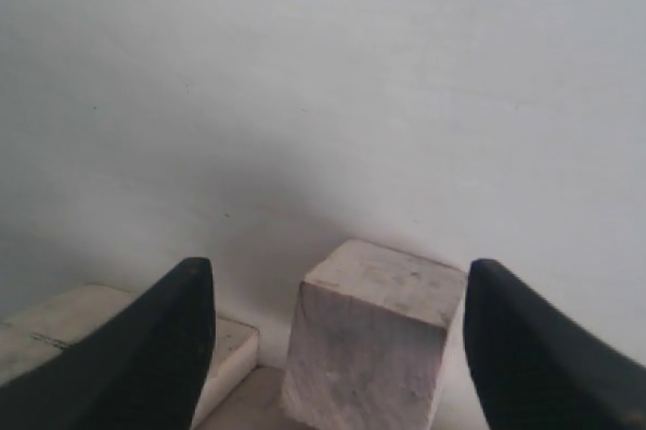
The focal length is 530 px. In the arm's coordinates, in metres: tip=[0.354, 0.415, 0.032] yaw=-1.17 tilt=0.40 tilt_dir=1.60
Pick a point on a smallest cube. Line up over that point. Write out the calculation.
Smallest cube: at (372, 342)
Where the gripper would land: (390, 222)
Offset right in the image ≈ 0.007 m (measured in the arm's xy plane; from this camera angle, the point appears left of the landing spot)
Offset up in the image ≈ -0.015 m
Image right, in the arm's axes = (cos(yaw), sin(yaw)) = (cos(-1.17), sin(-1.17)) = (0.390, -0.921)
Image up, in the arm's axes = (-sin(yaw), cos(yaw)) = (0.921, 0.390)
Move = offset right * image right + offset up * image up = 0.007 * (0.390, -0.921) + (-0.015) * (0.921, 0.390) = (-0.011, -0.012) m
Target = tip + move = (0.354, 0.415) + (-0.011, -0.012) = (0.343, 0.403) m
Length of the move = sqrt((-0.011)^2 + (-0.012)^2) = 0.016 m
Lined up to begin with (within 0.02 m)? 0.016 < 0.02, so yes
